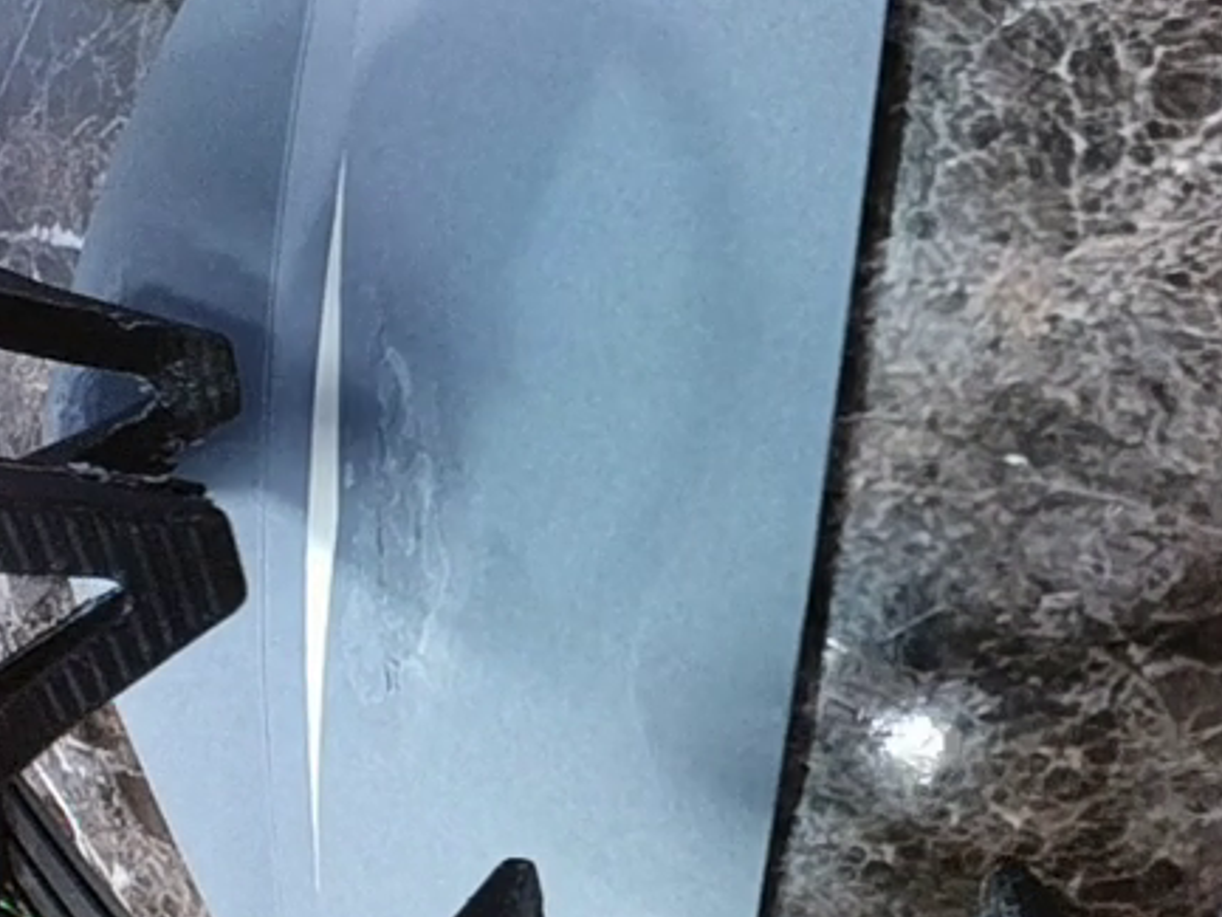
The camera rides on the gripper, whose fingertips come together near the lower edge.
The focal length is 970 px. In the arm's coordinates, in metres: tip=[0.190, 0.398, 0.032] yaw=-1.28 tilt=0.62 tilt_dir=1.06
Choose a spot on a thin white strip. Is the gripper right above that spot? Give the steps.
Thin white strip: at (325, 396)
Spot straight below the gripper: (835, 828)
Error right in the image: about -0.089 m
Error up in the image: about 0.055 m
Image right, in the arm's axes = (cos(yaw), sin(yaw)) = (cos(-1.28), sin(-1.28)) = (0.287, -0.958)
Image up, in the arm's axes = (-sin(yaw), cos(yaw)) = (0.958, 0.287)
Move = error right * image right + error up * image up = -0.089 * (0.287, -0.958) + 0.055 * (0.958, 0.287) = (0.027, 0.101) m
New position = tip + move = (0.190, 0.398) + (0.027, 0.101) = (0.217, 0.499) m
Distance to move = sqrt(0.027^2 + 0.101^2) = 0.105 m
Lined up (within 0.02 m)? 0.105 >= 0.02, so no
